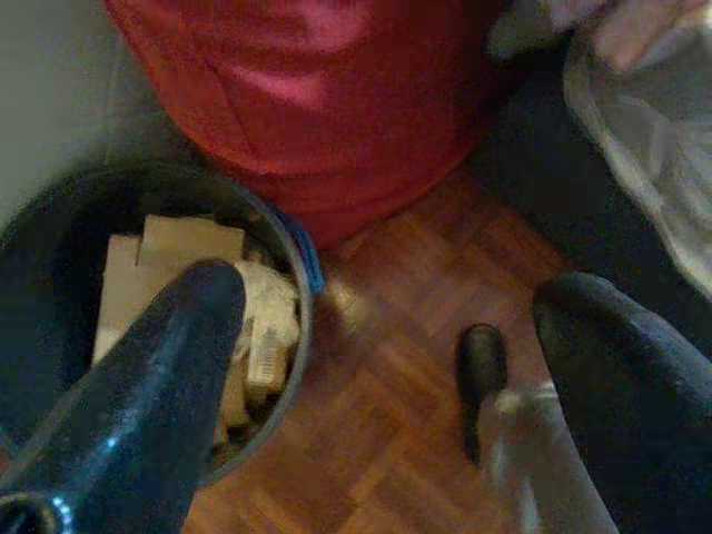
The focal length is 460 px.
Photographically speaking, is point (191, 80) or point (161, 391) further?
point (191, 80)

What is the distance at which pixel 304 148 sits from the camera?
43.4cm

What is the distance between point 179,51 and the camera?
0.315m

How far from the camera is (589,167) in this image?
494 millimetres

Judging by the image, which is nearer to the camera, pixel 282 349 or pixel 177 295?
pixel 177 295

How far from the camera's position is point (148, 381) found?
61 millimetres

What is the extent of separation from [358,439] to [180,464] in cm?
61.2

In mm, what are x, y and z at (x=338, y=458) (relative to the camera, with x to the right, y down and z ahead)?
(-23, 273, 635)

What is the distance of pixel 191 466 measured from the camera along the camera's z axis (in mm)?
72

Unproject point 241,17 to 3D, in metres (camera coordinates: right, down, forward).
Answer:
(-0.071, -0.158, 0.281)

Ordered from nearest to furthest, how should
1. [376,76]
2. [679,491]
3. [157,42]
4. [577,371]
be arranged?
[679,491]
[577,371]
[157,42]
[376,76]

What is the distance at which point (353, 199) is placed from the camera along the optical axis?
1.888ft

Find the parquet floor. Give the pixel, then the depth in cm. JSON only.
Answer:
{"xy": [378, 434], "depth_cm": 64.0}

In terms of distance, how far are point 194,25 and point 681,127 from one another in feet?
1.306

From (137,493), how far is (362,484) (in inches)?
25.08

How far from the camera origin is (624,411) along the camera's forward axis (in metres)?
0.070

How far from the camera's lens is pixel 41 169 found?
404 millimetres

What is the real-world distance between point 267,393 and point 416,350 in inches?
11.25

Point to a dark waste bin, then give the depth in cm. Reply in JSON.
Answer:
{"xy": [293, 250], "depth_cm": 41.8}
